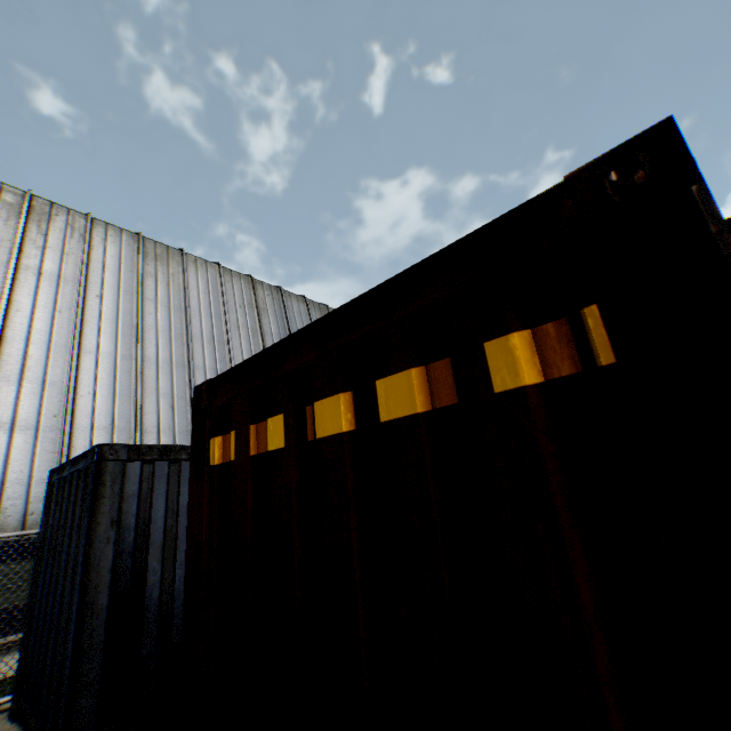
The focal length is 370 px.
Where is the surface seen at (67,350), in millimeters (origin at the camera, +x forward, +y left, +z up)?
(9266, 7543, 391)

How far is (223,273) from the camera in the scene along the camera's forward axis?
1473 centimetres

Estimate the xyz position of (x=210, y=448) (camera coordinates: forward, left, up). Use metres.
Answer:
(2.20, 0.93, -0.50)

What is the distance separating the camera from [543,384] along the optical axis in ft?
3.31

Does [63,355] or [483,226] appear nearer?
[483,226]

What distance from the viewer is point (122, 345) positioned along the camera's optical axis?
10.3 m

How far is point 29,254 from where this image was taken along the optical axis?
978 cm

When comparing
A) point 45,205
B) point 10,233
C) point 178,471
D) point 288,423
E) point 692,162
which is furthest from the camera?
point 45,205

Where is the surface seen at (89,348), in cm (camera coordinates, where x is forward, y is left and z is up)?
(965, 728, 44)

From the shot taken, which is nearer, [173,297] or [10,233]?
[10,233]

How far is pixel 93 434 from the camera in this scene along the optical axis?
8719mm

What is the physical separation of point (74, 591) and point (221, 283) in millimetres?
12274

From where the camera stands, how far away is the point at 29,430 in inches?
312

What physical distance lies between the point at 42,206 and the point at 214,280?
5170 millimetres

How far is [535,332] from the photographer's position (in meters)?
1.05

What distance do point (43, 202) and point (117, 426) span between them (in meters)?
7.35

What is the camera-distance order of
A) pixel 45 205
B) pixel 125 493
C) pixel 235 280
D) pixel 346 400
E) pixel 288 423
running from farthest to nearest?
pixel 235 280, pixel 45 205, pixel 125 493, pixel 288 423, pixel 346 400

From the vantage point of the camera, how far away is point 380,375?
4.53 feet

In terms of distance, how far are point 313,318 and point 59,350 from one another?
10076mm

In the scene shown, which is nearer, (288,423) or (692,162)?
(692,162)

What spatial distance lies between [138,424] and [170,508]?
6.18m

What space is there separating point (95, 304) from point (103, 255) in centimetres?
200

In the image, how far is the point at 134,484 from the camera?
4152mm
